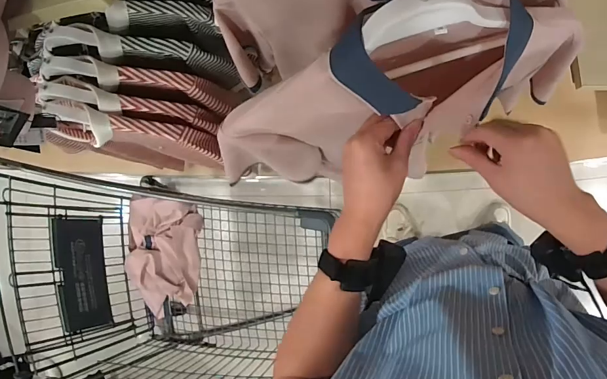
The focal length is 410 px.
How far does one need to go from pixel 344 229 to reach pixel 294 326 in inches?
4.75

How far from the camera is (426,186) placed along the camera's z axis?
1.374 m

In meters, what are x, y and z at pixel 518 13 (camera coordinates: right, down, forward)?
(0.202, -0.170, 0.322)

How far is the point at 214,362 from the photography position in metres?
0.904

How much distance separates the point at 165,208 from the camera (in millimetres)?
1024

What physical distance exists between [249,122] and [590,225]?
0.346 metres

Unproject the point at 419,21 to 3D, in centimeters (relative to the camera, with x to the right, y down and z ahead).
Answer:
(8.7, -13.0, 28.4)

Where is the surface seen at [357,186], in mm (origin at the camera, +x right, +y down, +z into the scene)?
(53, -3, 398)

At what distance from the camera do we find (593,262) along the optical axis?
0.310m

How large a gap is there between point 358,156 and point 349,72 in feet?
0.294

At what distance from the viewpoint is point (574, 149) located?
131.5 centimetres

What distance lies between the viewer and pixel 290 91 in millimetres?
374

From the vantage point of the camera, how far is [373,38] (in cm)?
30.5

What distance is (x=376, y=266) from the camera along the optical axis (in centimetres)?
44.1

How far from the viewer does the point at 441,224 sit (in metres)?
1.401
